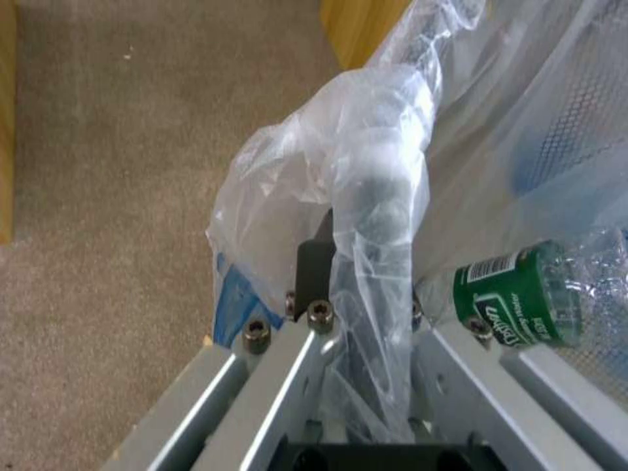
- the bottle at pixel (524, 301) range from camera: 18.1cm
- range to point (597, 110): 16.8cm
- sensor-to-point (59, 256) distance: 44.7cm
